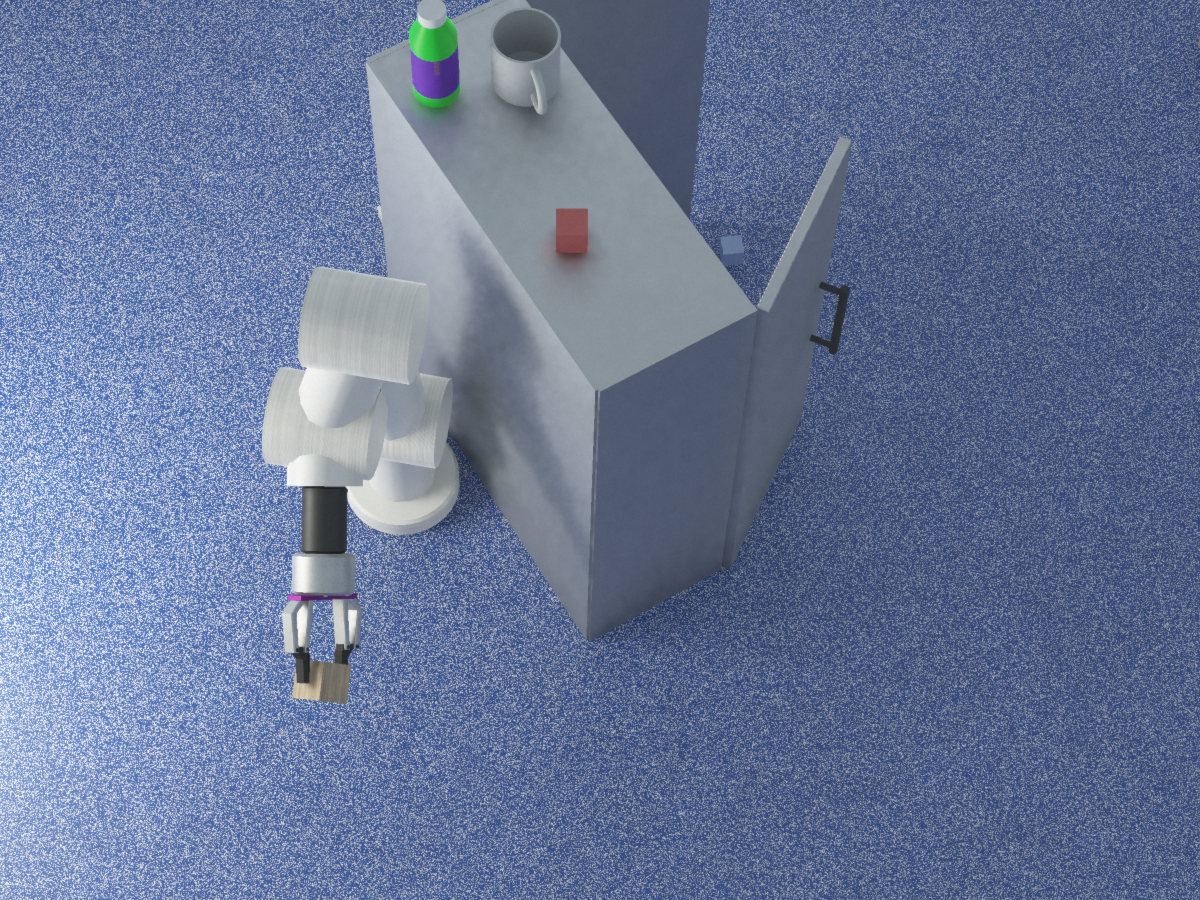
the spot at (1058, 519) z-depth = 313 centimetres
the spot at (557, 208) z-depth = 256 centimetres
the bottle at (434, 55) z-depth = 258 centimetres
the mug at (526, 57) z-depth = 269 centimetres
